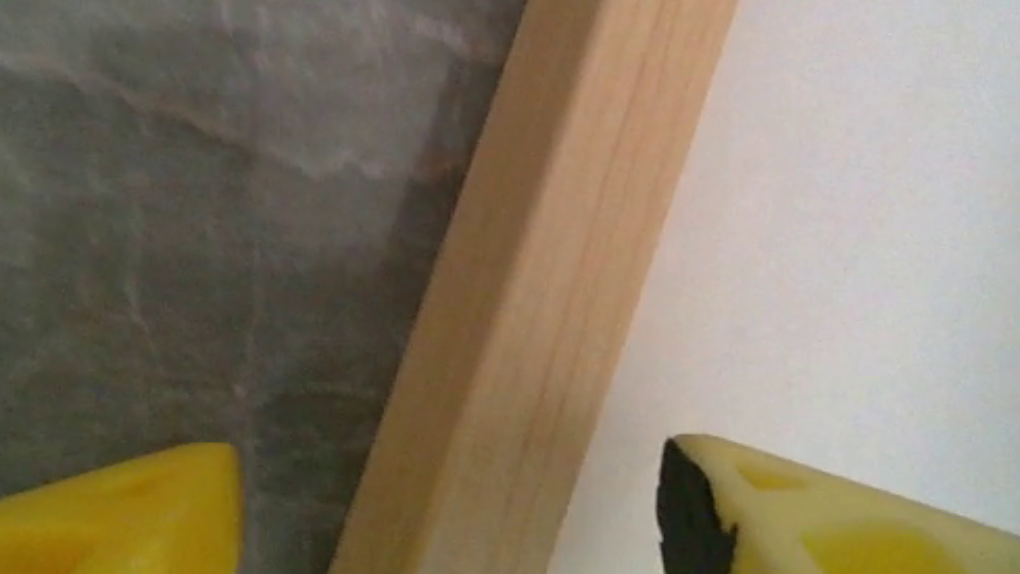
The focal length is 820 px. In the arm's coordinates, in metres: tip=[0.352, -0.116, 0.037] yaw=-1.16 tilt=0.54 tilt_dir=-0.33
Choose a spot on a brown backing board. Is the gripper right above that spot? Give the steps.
Brown backing board: at (514, 351)
Where the gripper would land: (431, 464)
Gap right in the picture ≈ 0.010 m
Gap up in the picture ≈ 0.013 m
Picture right, in the arm's axes = (cos(yaw), sin(yaw)) = (cos(-1.16), sin(-1.16)) = (0.399, -0.917)
Picture up, in the arm's axes = (-sin(yaw), cos(yaw)) = (0.917, 0.399)
Move = gap right × picture right + gap up × picture up = 0.010 × (0.399, -0.917) + 0.013 × (0.917, 0.399) = (0.016, -0.004) m
New position = tip + move = (0.352, -0.116) + (0.016, -0.004) = (0.368, -0.120) m
Distance to move = √(0.016² + (-0.004)²) = 0.016 m
Lined up (within 0.02 m)? 0.016 < 0.02, so yes
